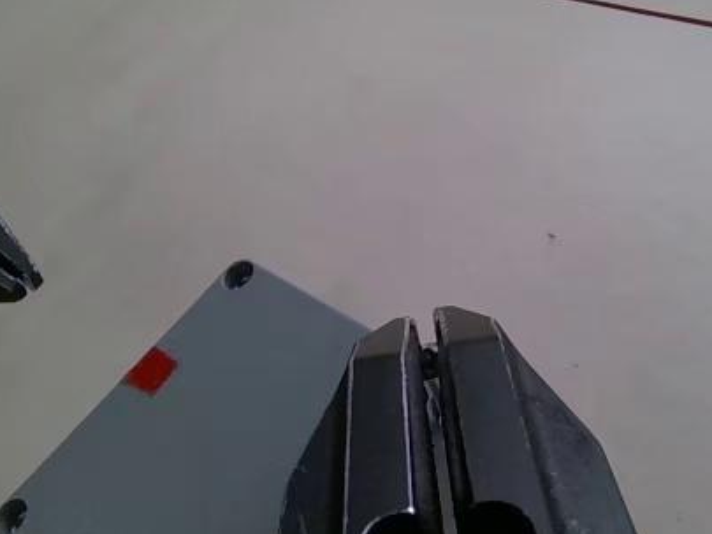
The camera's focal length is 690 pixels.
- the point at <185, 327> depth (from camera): 15 centimetres.
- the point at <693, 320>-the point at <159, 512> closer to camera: The point at <159, 512>.
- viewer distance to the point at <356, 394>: 8 centimetres.
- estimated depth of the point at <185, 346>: 14 centimetres.
